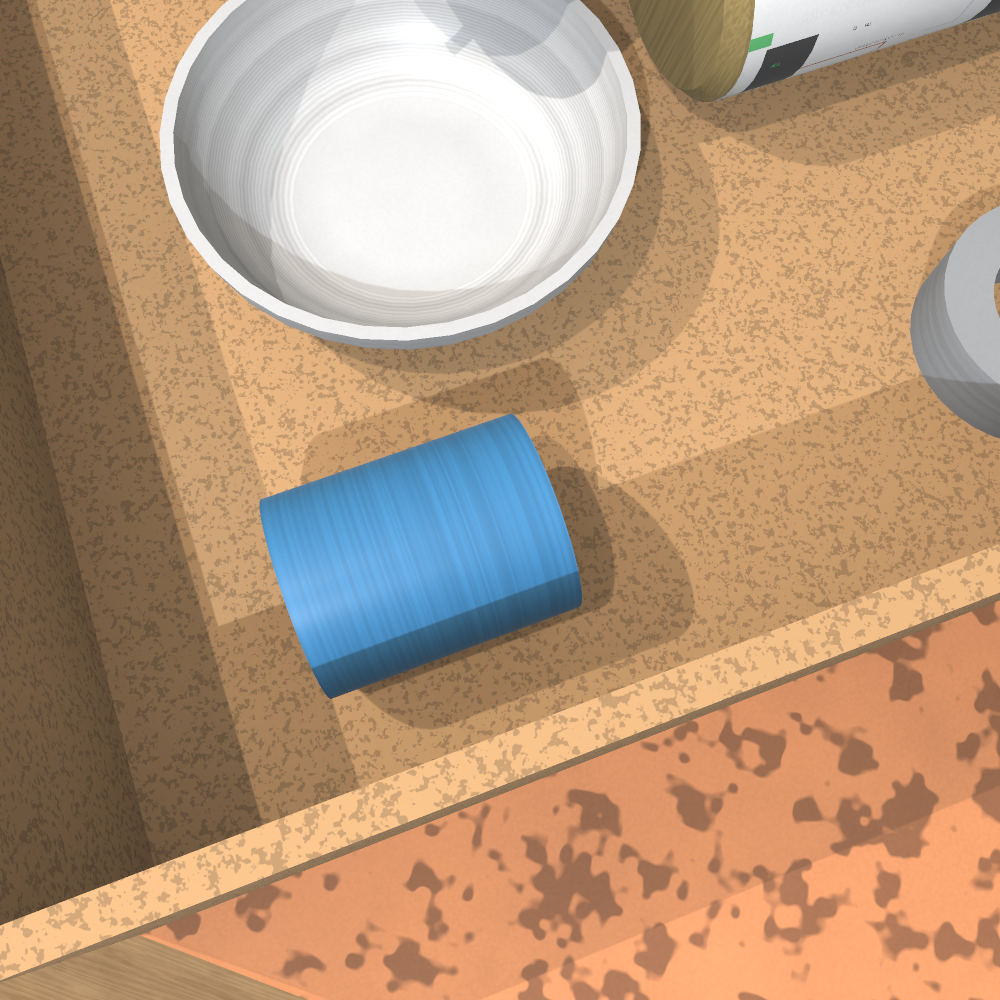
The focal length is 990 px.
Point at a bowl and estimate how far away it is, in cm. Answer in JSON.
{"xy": [400, 160], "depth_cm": 24.8}
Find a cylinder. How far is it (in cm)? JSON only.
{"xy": [421, 554], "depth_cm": 17.9}
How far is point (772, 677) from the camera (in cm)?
14.2
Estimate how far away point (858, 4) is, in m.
0.219
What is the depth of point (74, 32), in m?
0.264
